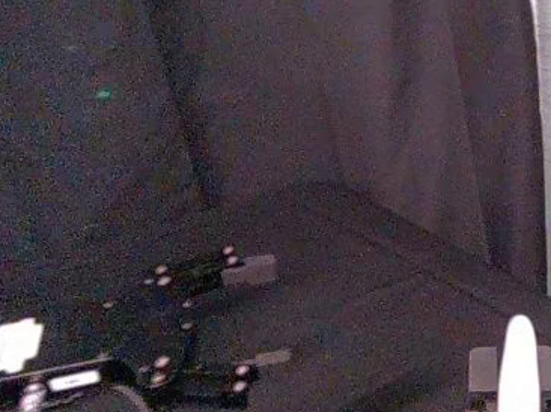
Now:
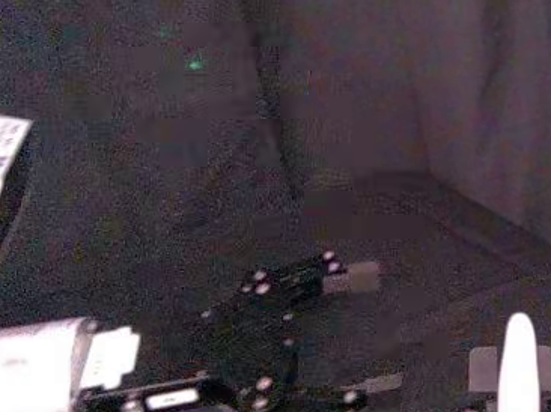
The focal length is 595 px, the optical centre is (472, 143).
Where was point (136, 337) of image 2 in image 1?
[39, 327]
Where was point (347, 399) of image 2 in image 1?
[238, 372]
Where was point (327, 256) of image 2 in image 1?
[226, 251]
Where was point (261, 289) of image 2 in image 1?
[162, 281]
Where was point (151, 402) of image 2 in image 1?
[53, 384]
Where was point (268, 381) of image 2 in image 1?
[166, 359]
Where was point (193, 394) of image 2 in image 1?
[95, 376]
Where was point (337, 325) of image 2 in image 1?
[244, 322]
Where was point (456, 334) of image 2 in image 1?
[355, 325]
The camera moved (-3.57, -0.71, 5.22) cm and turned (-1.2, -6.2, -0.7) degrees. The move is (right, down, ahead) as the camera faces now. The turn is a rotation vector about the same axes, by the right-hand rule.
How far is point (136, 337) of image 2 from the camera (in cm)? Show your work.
Same point in image 1: (39, 327)
Lens distortion: too large to triangulate
Depth ~ 30.3 cm
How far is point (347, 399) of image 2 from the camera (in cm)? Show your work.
Same point in image 1: (238, 372)
Lens distortion: small
With the camera's turn undone = (238, 372) rotated by (1.2, 6.2, 0.7) degrees = (308, 348)
Disparity in y = 348 - 399 = -51 px
Pixels from centre = 348 - 143 = 205 px
Depth = (focal length * move down - pixels from centre * move ahead) / disparity = (595 * (-0.71) - 205 * 5.22) / (-51) = (-422.45 - 1070.1) / (-51) = -1492.55 / (-51) = 29.3 cm
